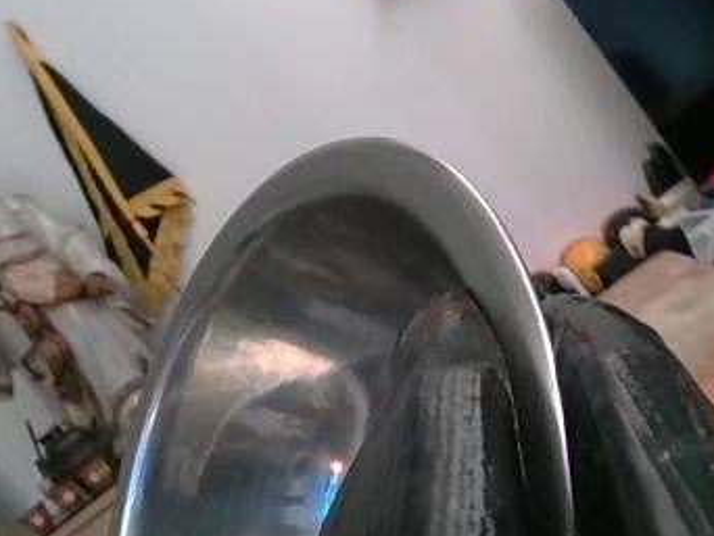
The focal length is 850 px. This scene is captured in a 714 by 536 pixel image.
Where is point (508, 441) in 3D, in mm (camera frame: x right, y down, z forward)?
(12, 14, 69)

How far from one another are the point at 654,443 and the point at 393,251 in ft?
0.245

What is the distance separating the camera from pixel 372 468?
6.8cm

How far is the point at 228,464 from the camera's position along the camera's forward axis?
173mm

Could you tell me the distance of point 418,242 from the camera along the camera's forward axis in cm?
11.7

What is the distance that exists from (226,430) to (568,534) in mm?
113

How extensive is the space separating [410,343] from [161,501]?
10.6cm

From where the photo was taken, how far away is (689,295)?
81.9 centimetres

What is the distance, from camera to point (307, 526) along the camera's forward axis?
0.546 feet

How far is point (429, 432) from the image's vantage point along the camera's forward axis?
0.067 meters

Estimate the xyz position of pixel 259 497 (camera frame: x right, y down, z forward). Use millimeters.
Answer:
(-19, 46, 170)

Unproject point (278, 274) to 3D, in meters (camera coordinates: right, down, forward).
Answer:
(-0.015, 0.001, 0.163)

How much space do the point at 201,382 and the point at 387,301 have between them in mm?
48

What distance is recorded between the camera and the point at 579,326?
8.2cm

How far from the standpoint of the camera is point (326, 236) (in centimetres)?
14.9

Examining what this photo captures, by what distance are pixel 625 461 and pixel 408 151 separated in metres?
0.063

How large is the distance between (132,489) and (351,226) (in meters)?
0.074

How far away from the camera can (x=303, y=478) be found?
0.555 ft
